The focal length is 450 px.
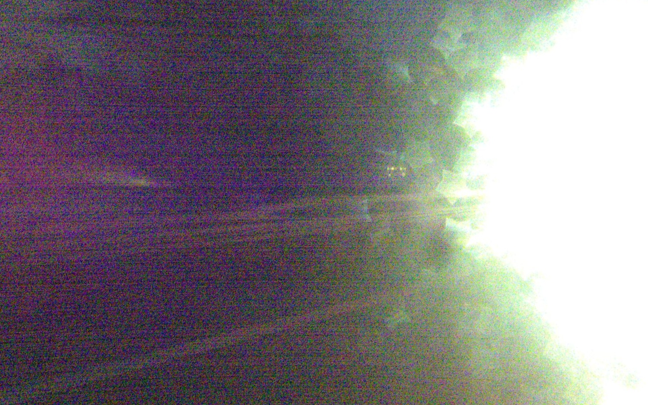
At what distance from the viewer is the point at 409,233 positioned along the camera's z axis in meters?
10.8

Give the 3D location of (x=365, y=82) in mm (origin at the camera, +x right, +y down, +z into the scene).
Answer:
(2239, -6102, 23651)

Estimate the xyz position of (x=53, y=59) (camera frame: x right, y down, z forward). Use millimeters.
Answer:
(-5506, -2812, 8912)

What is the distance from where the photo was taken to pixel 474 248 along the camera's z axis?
10.0 meters

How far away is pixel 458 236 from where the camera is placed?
1179 centimetres

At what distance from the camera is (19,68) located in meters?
8.68

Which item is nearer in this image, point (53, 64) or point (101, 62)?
point (53, 64)

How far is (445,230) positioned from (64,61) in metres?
9.53

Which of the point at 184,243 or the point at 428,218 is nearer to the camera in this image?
the point at 184,243

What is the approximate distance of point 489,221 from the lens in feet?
44.3

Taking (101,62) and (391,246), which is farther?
(101,62)

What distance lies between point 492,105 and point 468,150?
18821 millimetres

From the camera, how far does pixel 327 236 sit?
9.73m

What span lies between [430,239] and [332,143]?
13.2 m

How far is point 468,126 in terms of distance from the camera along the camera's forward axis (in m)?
28.0

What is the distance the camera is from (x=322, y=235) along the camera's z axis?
384 inches

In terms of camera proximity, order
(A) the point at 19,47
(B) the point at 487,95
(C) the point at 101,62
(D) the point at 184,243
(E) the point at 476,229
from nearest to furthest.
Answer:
(D) the point at 184,243 < (A) the point at 19,47 < (C) the point at 101,62 < (E) the point at 476,229 < (B) the point at 487,95

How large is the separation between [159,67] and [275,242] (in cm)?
525

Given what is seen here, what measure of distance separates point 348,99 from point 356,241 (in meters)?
14.0

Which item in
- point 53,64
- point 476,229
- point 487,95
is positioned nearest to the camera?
point 53,64

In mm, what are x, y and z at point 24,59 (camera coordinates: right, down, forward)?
(-6289, -2883, 9144)

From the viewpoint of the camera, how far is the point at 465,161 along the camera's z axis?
28424 mm

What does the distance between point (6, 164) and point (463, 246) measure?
10668 millimetres
